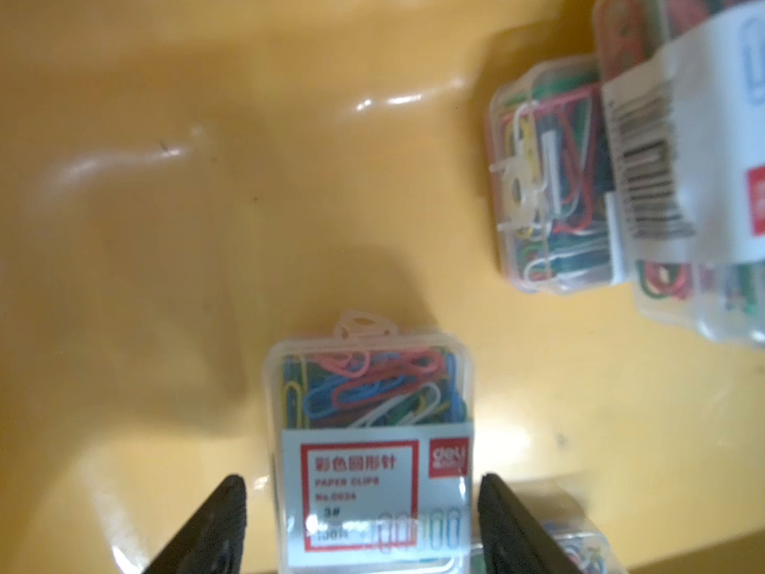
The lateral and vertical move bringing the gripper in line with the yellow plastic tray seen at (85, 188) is 71 mm left and 69 mm up.
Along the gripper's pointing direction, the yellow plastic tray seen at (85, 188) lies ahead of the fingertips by 30 mm.
